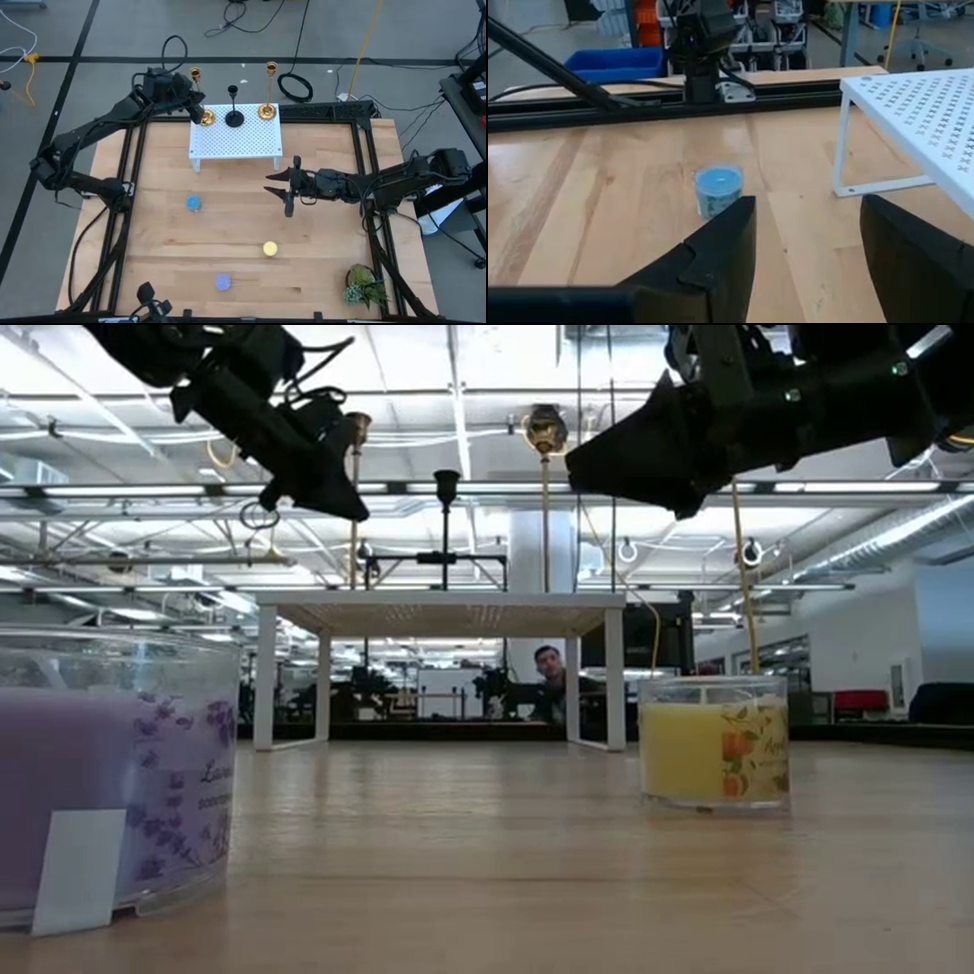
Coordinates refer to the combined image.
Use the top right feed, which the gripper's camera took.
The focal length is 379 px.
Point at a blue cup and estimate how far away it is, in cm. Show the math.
Location: (717, 187)
Opposite edges: (695, 195), (741, 189)
Size in pixels = sqrt((741 - 695)^2 + (195 - 189)^2) = 46 px
Physical size ≈ 4.8 cm
Distance = focal length * physical size / size in pixels = 379 * 4.8 / 46 = 39.5 cm
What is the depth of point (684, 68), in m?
0.571
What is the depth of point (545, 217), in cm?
39.3
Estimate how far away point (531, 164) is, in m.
0.477
